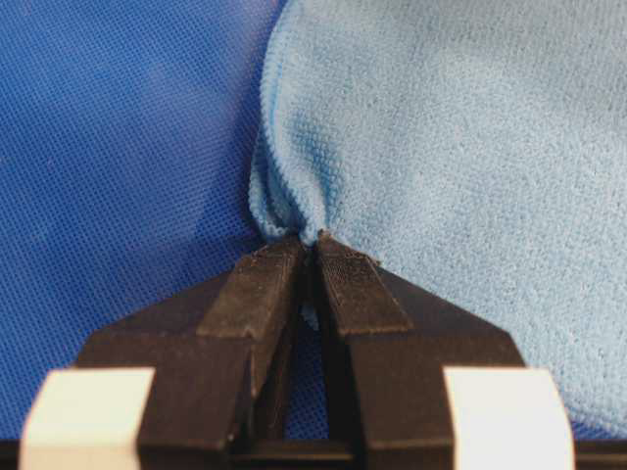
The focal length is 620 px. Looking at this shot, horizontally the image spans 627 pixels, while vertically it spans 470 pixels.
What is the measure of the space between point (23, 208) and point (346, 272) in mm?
89

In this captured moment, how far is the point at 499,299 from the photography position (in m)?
0.157

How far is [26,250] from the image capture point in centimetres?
15.3

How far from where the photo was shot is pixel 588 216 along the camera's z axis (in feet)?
0.525

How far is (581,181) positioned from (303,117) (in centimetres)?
7.5

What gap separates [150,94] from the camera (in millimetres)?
163

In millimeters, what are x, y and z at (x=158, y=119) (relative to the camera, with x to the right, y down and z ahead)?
(-37, -29, 161)

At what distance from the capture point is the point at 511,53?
6.73 inches

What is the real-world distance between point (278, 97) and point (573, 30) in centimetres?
8.3

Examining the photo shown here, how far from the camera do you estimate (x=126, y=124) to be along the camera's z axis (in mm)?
161

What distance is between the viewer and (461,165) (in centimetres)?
16.5

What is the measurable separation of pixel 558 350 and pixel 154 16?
138mm

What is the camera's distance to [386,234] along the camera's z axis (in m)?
0.160

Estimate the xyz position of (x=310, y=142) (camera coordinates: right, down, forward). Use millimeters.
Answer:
(2, -24, 167)

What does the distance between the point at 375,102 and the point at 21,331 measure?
10.7 cm

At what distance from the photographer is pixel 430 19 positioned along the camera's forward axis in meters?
0.173

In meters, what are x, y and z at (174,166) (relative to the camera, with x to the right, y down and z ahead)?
(-0.032, -0.016, 0.157)

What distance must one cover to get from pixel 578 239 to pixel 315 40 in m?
0.088
